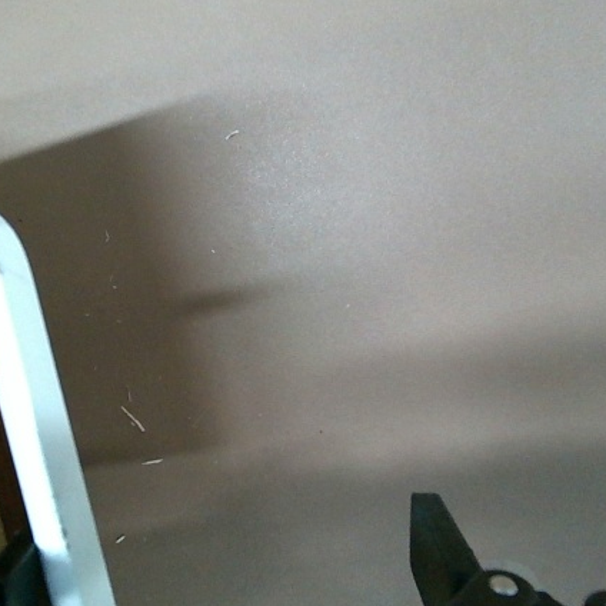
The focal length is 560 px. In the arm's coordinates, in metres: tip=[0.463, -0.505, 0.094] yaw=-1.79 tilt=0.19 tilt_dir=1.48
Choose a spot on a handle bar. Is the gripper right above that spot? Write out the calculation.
Handle bar: at (22, 406)
Spot straight below the gripper: (302, 402)
Error right in the image: about -0.036 m
Error up in the image: about 0.044 m
Image right, in the arm's axes = (cos(yaw), sin(yaw)) = (cos(-1.79), sin(-1.79)) = (-0.217, -0.976)
Image up, in the arm's axes = (-sin(yaw), cos(yaw)) = (0.976, -0.217)
Move = error right * image right + error up * image up = -0.036 * (-0.217, -0.976) + 0.044 * (0.976, -0.217) = (0.051, 0.026) m
Goal = tip + move = (0.463, -0.505) + (0.051, 0.026) = (0.514, -0.479) m
Length of the move = sqrt(0.051^2 + 0.026^2) = 0.057 m
Lined up (within 0.02 m)? 0.057 >= 0.02, so no
